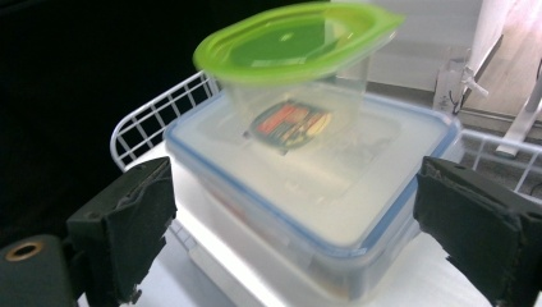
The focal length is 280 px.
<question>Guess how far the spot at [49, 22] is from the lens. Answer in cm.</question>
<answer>about 89 cm</answer>
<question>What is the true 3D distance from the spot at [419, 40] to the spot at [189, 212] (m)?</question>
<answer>about 1.53 m</answer>
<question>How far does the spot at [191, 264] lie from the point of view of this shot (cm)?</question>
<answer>about 44 cm</answer>
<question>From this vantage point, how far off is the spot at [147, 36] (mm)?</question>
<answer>about 1119 mm</answer>
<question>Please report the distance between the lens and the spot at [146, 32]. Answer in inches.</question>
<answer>about 44 in</answer>
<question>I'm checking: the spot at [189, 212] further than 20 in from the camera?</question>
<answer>nope</answer>
